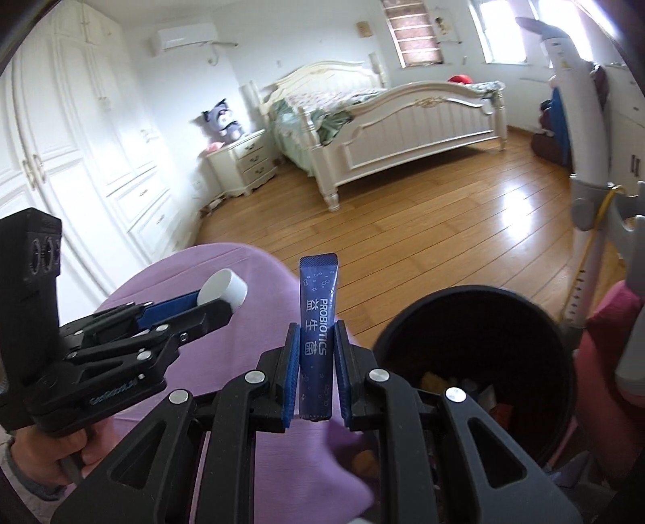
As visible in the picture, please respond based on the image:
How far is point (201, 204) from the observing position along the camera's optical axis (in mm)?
2594

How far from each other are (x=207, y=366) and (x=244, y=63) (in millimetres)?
3706

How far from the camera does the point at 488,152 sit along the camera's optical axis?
5.487ft

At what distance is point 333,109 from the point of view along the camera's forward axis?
1.304 meters

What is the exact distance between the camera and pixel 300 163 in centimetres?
201.6

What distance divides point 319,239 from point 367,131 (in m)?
0.771

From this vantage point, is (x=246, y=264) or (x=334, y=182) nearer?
(x=246, y=264)

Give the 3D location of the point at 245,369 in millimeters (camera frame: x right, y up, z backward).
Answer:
(-60, -84, -194)

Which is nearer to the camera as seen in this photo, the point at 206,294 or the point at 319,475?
the point at 319,475

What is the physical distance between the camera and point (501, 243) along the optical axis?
88.8 centimetres

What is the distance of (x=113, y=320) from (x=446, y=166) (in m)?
2.070

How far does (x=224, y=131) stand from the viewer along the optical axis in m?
2.421

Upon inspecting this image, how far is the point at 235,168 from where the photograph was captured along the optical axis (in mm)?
2415

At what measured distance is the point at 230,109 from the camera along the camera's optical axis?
2.553 meters

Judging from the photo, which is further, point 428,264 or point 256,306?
point 428,264

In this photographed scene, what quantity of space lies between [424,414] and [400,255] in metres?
1.044

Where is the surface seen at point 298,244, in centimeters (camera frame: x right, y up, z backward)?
(-9.5, 13.9, -139.6)

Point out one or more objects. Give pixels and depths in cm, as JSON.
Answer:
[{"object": "black bin", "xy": [476, 347], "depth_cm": 34.2}, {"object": "purple tabletop", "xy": [225, 262], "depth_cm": 34.0}, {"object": "floor", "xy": [403, 226], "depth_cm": 120.4}, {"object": "blue sachet", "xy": [317, 323], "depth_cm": 12.1}]
